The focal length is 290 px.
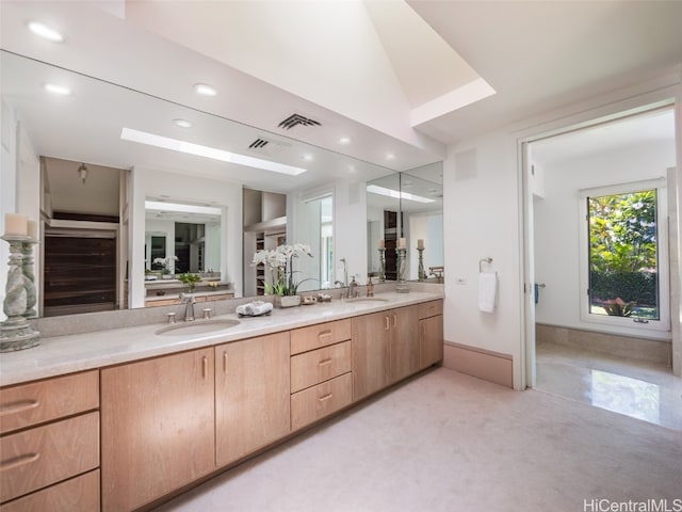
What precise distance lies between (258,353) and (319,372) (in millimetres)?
531

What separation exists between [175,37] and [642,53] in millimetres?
2685

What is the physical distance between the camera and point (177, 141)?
7.18 feet

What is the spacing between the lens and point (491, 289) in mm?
2852

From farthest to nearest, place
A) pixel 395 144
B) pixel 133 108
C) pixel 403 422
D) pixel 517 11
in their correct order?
pixel 395 144
pixel 403 422
pixel 133 108
pixel 517 11

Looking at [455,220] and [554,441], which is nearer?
[554,441]

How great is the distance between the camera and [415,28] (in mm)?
2246

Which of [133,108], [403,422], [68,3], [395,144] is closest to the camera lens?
[68,3]

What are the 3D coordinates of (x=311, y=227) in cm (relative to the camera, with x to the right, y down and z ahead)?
(-28, -27, 283)

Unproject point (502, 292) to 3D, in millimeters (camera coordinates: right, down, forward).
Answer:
(1563, 356, 2852)

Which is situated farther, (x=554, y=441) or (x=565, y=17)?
(x=554, y=441)

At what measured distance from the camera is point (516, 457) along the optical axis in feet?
5.99

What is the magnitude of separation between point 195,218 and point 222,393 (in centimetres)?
130

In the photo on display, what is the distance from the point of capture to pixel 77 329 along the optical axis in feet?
5.45

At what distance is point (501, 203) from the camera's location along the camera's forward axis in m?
2.85

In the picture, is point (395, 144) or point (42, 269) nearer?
point (42, 269)

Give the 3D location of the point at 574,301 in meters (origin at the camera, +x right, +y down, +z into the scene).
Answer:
(3.27, 0.63, 4.12)

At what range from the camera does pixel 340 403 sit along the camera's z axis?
87.7 inches

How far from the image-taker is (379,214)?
11.9ft

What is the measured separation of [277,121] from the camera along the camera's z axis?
7.20 feet

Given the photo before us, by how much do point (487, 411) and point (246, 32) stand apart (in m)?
3.12

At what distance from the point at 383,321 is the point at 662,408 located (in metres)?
2.34

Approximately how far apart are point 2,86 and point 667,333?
6094mm
